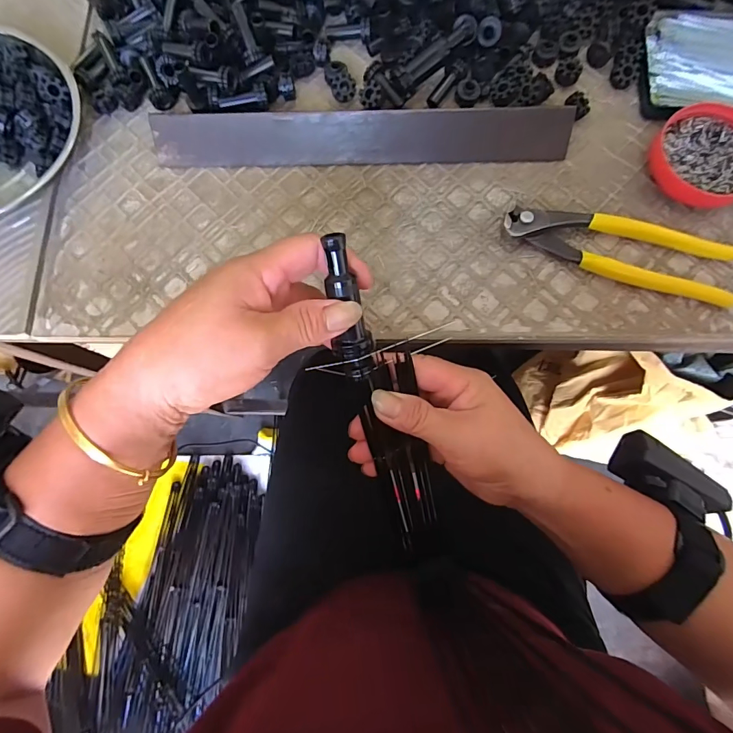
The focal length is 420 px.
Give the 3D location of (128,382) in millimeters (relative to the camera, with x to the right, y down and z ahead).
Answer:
(-107, 7, 188)

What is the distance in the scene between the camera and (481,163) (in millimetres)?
332

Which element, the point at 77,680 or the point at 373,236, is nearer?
the point at 373,236

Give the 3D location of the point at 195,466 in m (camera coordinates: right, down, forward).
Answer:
(-0.427, 0.250, 1.042)

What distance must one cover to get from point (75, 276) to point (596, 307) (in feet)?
1.27

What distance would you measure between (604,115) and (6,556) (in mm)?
483

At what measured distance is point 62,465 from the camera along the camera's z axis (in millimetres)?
192

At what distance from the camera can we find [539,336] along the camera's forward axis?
298 millimetres

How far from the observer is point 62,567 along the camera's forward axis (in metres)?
0.20

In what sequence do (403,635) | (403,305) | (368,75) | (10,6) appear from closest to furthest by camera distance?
(403,635)
(403,305)
(368,75)
(10,6)

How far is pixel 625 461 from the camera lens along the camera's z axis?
28.7 centimetres

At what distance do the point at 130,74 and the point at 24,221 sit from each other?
0.14 metres

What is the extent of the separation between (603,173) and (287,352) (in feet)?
0.96

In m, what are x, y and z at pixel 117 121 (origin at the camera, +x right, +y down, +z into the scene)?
(-0.208, -0.205, 0.354)

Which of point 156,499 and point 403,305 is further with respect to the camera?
point 156,499

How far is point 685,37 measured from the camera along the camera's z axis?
1.159ft

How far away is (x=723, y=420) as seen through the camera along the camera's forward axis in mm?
854

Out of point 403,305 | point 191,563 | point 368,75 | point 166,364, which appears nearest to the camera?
point 166,364

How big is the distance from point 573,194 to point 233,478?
0.93 metres

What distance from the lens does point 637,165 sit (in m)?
0.33

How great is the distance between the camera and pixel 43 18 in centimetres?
38.2

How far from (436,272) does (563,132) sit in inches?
5.75

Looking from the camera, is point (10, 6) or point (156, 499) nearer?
point (10, 6)
